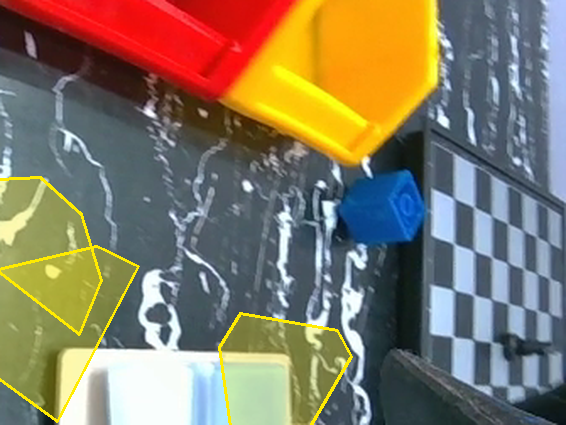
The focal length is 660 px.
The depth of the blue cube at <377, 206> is 42.1 centimetres.
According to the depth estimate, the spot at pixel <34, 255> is 26.3 centimetres from the camera.
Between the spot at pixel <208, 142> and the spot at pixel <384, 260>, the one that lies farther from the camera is the spot at pixel <384, 260>.
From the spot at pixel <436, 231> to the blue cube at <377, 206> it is 10.1 centimetres.
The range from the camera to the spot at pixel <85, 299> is 28.0 centimetres.
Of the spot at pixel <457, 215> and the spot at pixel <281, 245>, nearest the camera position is the spot at pixel <281, 245>.
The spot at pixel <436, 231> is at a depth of 50.4 centimetres.
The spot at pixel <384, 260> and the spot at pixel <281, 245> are 11.8 centimetres apart.
